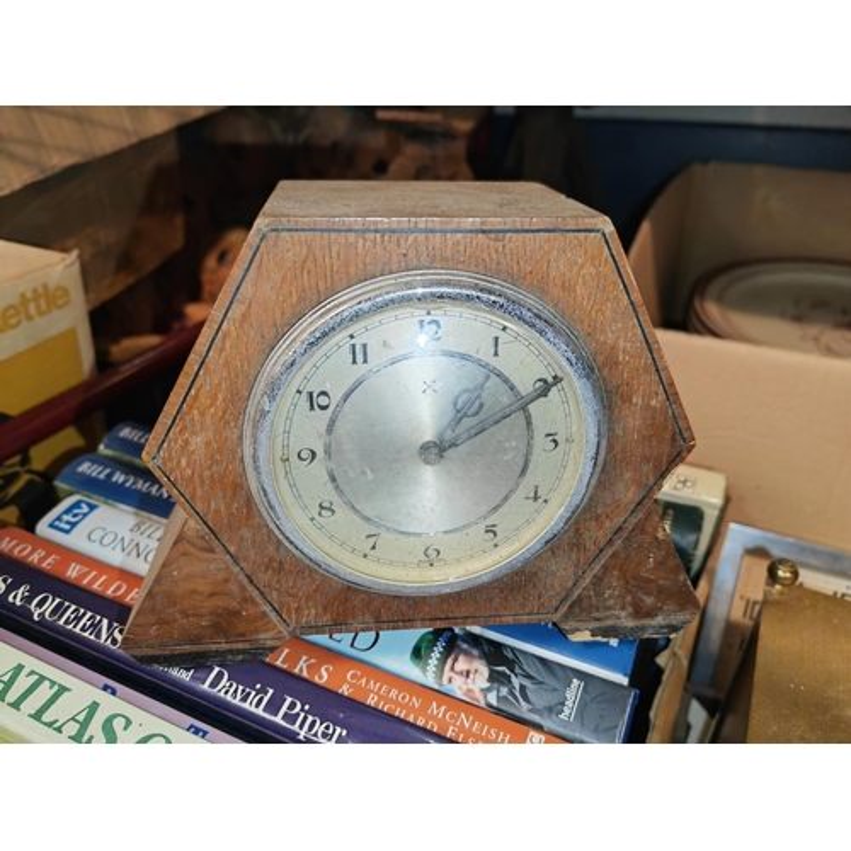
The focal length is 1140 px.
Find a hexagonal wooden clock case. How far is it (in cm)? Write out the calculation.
Position in the image: (414, 428)
Opposite edges: (169, 525), (659, 351)
Span in the image = √((659 − 169)² + (525 − 351)²) = 520 px
True span ≈ 19.9 cm
Distance = focal length × true span ÷ span in the image = 1140 × 19.9 ÷ 520 = 43.6 cm
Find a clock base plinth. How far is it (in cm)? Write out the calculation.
Position in the image: (249, 627)
Opposite edges: (131, 616), (688, 586)
Span in the image = √((688 − 131)² + (616 − 586)²) = 558 px
True span ≈ 23.1 cm
Distance = focal length × true span ÷ span in the image = 1140 × 23.1 ÷ 558 = 47.2 cm
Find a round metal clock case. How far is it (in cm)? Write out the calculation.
Position in the image: (424, 431)
Opposite edges: (247, 472), (601, 390)
Span in the image = √((601 − 247)² + (472 − 390)²) = 363 px
True span ≈ 13.8 cm
Distance = focal length × true span ÷ span in the image = 1140 × 13.8 ÷ 363 = 43.3 cm
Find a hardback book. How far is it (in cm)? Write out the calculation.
Position in the image: (496, 679)
Opposite edges: (285, 645), (632, 717)
Span in the image = √((632 − 285)² + (717 − 645)²) = 354 px
True span ≈ 15.0 cm
Distance = focal length × true span ÷ span in the image = 1140 × 15.0 ÷ 354 = 48.3 cm
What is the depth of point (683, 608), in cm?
48.3
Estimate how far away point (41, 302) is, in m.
0.558
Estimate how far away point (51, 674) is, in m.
0.466
